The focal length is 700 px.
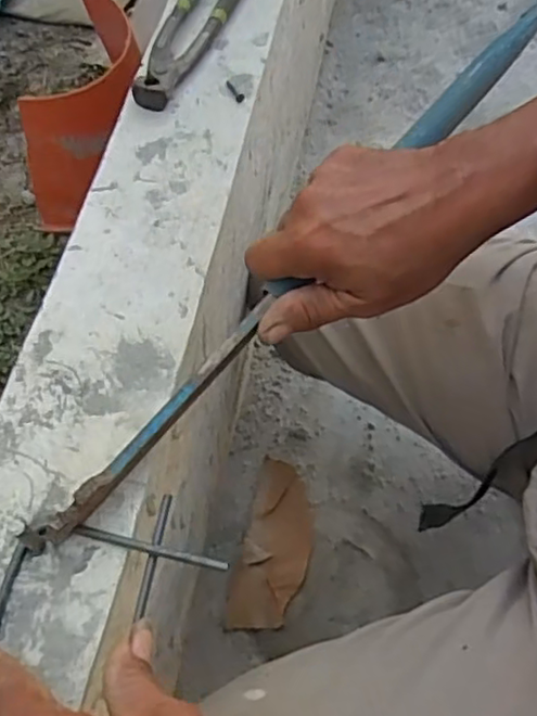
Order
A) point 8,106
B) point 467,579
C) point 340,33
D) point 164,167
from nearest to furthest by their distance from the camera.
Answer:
1. point 164,167
2. point 467,579
3. point 8,106
4. point 340,33

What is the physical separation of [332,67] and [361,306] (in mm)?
868

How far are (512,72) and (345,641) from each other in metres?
1.00

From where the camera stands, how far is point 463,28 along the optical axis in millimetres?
1174

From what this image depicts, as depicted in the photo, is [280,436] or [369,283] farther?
[280,436]

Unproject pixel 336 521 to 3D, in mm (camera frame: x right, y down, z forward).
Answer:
(73, 175, 779)

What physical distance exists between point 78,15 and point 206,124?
59.7 centimetres

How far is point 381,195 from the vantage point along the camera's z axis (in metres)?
0.38

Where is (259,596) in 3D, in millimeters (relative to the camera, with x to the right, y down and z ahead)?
(-10, 236, 721)

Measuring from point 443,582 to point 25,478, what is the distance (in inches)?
20.16

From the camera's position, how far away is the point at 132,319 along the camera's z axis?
43.0 cm

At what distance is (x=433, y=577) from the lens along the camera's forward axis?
75.7 centimetres

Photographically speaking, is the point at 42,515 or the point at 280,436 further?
the point at 280,436

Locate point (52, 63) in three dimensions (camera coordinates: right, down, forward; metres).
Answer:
(-0.303, -0.414, 0.928)

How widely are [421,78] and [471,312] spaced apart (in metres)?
0.71

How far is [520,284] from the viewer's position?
55.0 centimetres

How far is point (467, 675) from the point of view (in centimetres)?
44.4

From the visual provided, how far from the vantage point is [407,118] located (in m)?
1.09

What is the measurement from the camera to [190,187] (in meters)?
0.48

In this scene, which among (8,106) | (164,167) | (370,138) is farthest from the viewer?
(370,138)

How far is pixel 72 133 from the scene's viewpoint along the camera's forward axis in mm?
735

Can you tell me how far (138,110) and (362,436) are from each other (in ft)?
1.54
